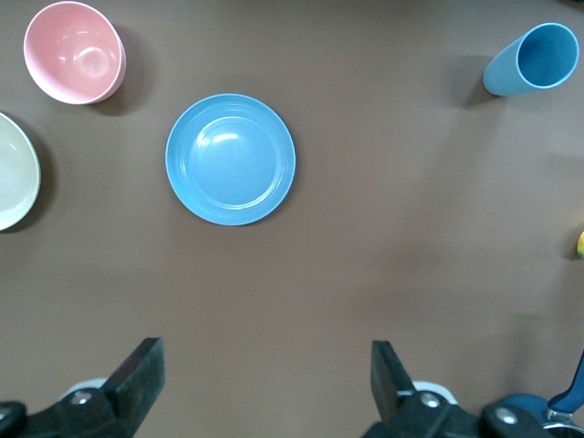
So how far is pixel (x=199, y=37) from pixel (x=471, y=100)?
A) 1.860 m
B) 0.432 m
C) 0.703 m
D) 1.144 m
B) 0.432 m
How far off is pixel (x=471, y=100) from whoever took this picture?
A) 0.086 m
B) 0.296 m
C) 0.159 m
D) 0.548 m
D) 0.548 m
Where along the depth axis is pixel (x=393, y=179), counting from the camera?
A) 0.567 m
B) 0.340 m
A) 0.567 m
